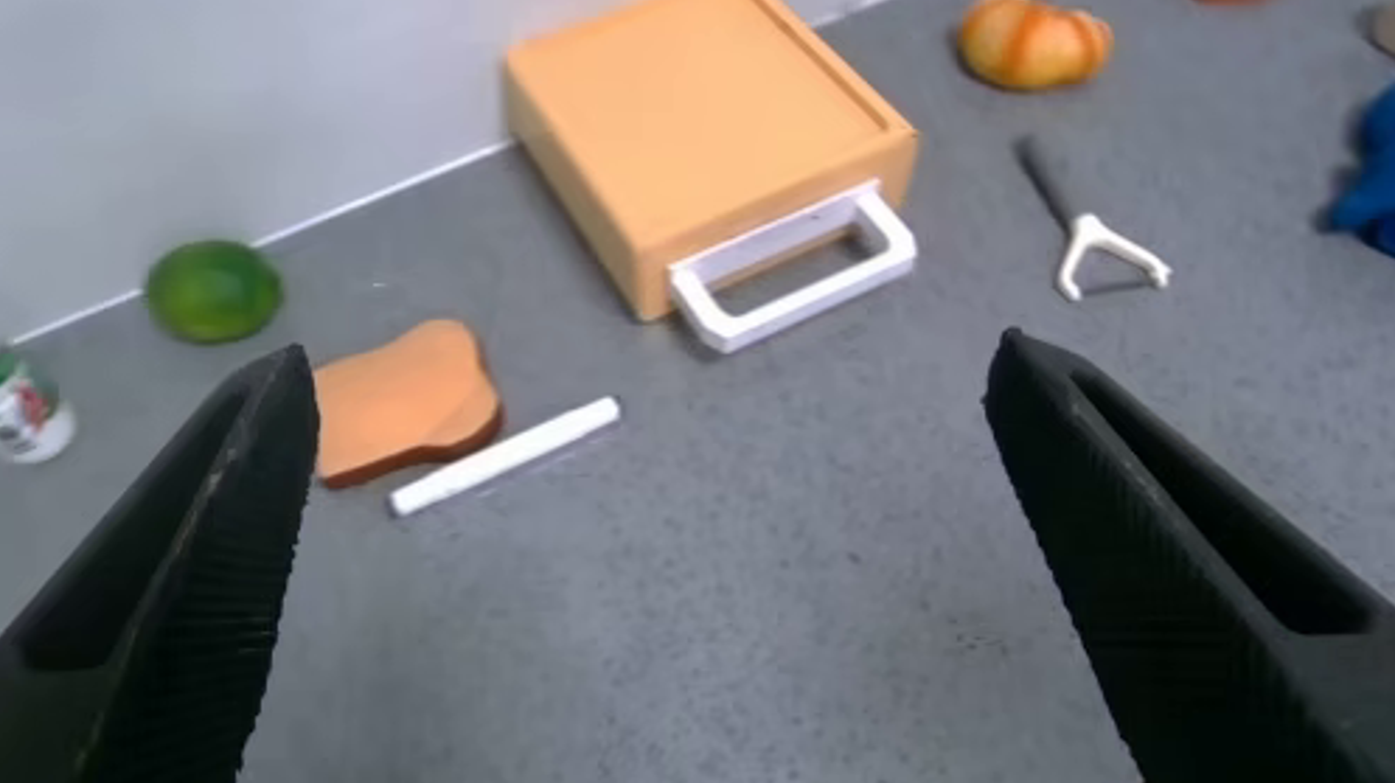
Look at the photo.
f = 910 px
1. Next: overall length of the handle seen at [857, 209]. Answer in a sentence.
I'd guess 14.9 centimetres.
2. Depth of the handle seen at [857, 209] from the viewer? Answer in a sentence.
It's 57.0 centimetres away.
